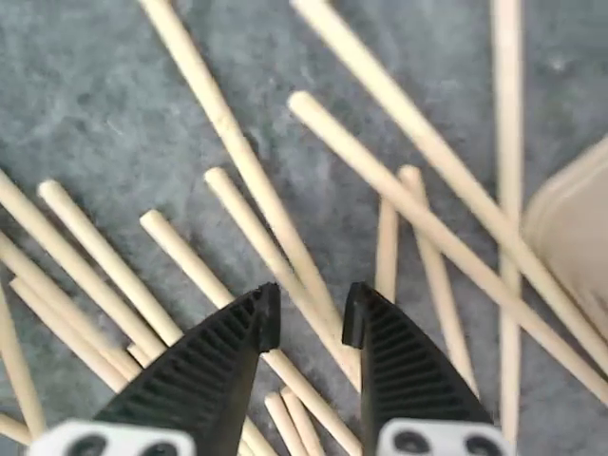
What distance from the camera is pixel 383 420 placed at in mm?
81

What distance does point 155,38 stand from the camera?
0.10 metres

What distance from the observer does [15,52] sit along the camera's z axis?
0.11m

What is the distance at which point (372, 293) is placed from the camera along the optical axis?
11.9cm

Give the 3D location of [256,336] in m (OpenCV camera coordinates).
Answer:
(-0.015, 0.028, 0.111)

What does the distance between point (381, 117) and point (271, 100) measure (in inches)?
1.13

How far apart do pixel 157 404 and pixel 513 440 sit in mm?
129

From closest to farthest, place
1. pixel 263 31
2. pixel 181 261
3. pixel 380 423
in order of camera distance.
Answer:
1. pixel 380 423
2. pixel 263 31
3. pixel 181 261

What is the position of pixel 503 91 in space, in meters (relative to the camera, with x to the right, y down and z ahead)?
(0.047, -0.034, 0.107)

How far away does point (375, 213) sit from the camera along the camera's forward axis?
122 millimetres

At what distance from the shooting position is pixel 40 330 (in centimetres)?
13.7

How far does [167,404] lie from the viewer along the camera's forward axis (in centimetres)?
8.4

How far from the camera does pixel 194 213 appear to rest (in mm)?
122

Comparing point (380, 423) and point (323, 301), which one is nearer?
point (380, 423)

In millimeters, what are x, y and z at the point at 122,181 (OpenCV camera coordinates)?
(-53, -13, 118)

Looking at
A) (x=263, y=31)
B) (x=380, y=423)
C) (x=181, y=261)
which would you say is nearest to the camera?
(x=380, y=423)

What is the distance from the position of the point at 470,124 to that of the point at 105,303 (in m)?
0.12

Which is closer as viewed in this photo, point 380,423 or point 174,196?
point 380,423

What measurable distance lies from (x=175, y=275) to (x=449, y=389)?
0.08 metres

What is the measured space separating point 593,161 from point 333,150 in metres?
0.07

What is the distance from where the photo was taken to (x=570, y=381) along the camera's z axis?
14.6 cm

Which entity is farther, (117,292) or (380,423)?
(117,292)

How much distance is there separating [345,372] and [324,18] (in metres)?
0.10
